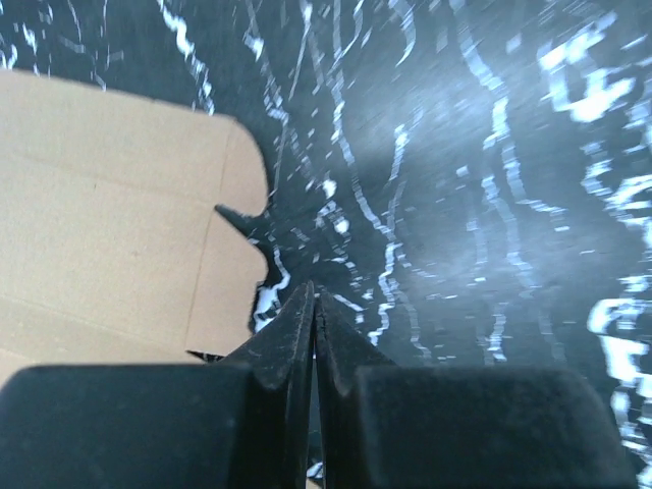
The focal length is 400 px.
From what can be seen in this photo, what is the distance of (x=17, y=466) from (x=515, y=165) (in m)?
0.218

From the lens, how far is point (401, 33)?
0.642 ft

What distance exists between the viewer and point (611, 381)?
215 mm

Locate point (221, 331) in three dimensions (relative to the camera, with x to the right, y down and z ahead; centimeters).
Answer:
(-6.0, 5.2, 24.6)

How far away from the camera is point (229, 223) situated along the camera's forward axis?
0.232 meters

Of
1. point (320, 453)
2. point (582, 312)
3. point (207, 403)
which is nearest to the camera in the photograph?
point (207, 403)

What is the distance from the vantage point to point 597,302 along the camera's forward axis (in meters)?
0.208

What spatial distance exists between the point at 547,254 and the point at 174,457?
220 millimetres

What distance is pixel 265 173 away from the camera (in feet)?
0.727

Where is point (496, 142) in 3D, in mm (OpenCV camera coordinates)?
(89, -53, 199)

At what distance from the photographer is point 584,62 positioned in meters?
0.186

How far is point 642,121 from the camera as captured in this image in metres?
0.187

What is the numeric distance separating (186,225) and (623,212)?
0.764 feet

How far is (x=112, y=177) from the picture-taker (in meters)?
0.236

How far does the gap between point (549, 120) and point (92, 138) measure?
249 millimetres

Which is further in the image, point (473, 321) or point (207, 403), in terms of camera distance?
point (473, 321)

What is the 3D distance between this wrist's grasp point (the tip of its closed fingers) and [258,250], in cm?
9.1

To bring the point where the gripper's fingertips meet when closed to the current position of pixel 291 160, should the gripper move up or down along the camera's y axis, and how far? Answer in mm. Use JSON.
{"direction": "up", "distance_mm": 66}

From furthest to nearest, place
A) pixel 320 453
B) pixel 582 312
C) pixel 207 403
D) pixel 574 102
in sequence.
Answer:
pixel 320 453, pixel 582 312, pixel 574 102, pixel 207 403

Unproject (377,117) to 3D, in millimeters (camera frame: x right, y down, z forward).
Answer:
(30, -67, 206)

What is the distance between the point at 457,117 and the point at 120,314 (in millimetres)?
231

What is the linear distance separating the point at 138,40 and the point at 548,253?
249 millimetres

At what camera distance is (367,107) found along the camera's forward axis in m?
0.206

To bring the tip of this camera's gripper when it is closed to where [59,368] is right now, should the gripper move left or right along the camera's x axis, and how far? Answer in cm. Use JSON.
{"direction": "left", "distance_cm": 2.0}

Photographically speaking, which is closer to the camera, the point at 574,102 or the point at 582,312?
the point at 574,102

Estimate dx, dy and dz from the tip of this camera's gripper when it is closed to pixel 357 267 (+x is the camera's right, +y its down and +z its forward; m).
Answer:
(0.023, -0.008, 0.076)

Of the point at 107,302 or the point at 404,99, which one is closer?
the point at 404,99
